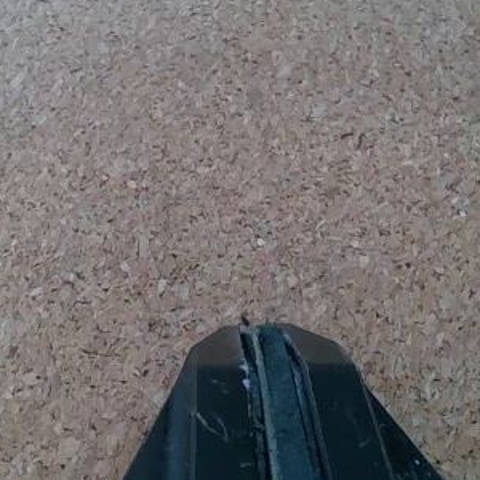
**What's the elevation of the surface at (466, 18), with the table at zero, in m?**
Around 0.000 metres.

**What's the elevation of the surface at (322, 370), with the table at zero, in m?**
Around 0.021 metres.

